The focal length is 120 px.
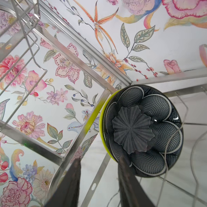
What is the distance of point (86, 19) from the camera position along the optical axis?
16.58 inches

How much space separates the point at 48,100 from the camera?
552 mm

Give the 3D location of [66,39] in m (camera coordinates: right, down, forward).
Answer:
(-0.184, -0.294, 0.550)

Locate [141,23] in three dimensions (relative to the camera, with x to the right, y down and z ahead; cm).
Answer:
(10.0, -19.9, 30.5)

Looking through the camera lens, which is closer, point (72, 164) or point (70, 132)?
point (72, 164)

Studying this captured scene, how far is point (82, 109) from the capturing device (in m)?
0.601

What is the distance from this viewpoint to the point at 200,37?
24.6cm

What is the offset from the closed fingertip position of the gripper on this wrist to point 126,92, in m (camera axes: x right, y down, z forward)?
(0.040, -0.062, 0.079)

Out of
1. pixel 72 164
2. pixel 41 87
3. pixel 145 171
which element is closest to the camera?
pixel 72 164

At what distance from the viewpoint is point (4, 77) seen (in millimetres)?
493

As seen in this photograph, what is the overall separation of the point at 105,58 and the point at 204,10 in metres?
0.411

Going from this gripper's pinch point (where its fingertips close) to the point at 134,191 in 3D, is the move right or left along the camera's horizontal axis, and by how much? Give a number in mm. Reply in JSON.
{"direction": "right", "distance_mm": 22}

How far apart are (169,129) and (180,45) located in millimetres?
220

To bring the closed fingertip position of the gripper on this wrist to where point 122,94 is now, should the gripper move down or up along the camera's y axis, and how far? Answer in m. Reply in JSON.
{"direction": "up", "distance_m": 0.059}

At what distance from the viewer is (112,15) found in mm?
336

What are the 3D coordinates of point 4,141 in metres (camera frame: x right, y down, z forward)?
(-0.456, 0.164, 0.516)

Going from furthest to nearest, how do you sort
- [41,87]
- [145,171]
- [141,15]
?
[41,87], [141,15], [145,171]

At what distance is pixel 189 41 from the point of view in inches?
10.52

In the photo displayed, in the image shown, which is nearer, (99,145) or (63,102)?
(99,145)

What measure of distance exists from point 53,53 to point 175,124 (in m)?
0.563

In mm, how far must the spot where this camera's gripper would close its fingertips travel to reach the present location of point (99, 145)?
404

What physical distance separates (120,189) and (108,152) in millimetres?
75

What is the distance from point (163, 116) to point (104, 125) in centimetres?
9.7

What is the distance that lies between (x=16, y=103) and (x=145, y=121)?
1.865 ft

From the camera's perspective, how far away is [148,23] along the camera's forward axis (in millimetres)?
293

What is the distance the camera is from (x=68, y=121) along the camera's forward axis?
0.587 m

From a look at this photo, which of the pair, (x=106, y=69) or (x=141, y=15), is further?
(x=106, y=69)
